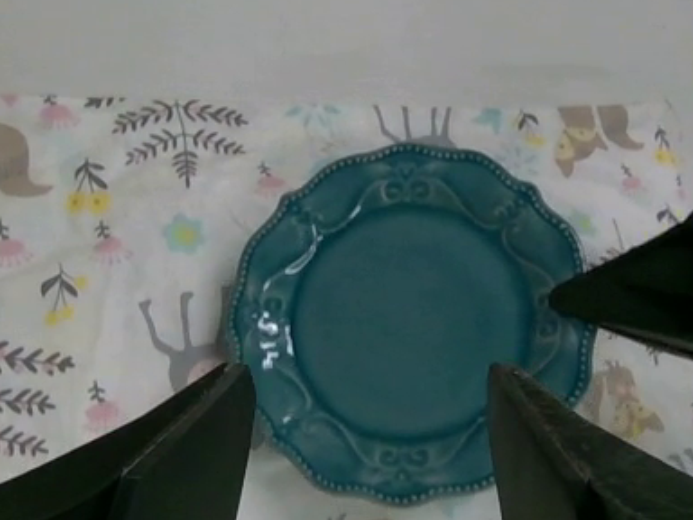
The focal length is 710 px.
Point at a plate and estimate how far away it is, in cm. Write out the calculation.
Pixel: (401, 275)
Edges: (278, 447), (538, 193)
Apparent span = sqrt((538 - 278)^2 + (447 - 193)^2) = 363 px
True span ≈ 20.2 cm
Depth = focal length * true span / apparent span = 710 * 20.2 / 363 = 39.5 cm
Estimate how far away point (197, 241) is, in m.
0.45
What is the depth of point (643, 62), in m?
0.62
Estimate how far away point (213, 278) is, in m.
0.44
